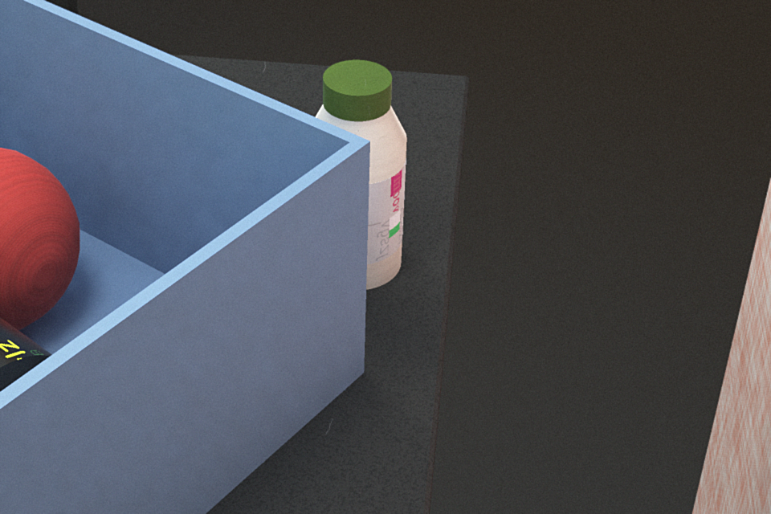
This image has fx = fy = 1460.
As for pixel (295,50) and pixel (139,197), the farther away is pixel (295,50).
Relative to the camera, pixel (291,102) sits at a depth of 803 mm.
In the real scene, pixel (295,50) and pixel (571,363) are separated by 786 mm, point to point.
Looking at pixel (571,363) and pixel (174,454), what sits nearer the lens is pixel (174,454).
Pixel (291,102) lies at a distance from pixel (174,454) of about 316 mm.
